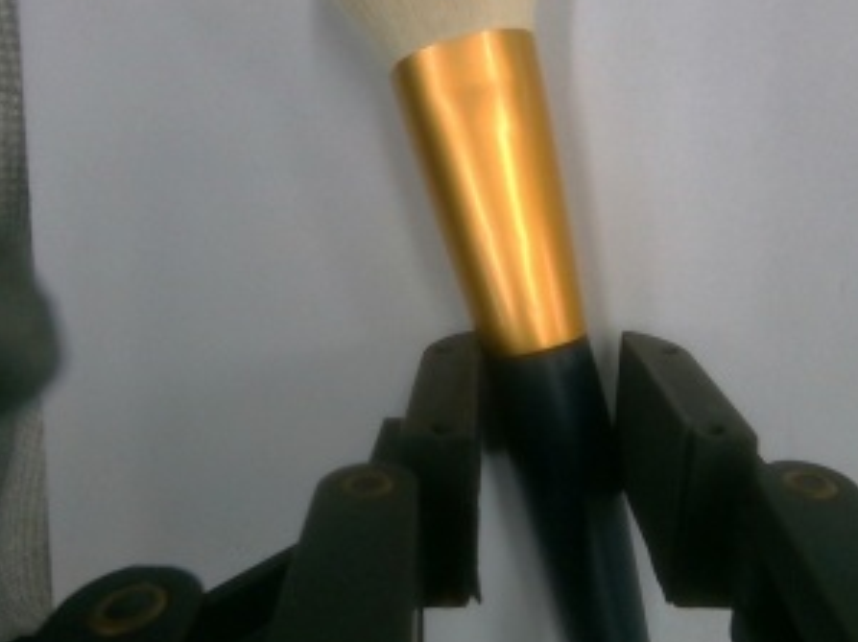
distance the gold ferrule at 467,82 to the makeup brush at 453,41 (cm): 0.6
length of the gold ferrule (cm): 4.4
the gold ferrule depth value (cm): 8.5
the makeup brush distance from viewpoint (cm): 8.5
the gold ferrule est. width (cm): 1.9
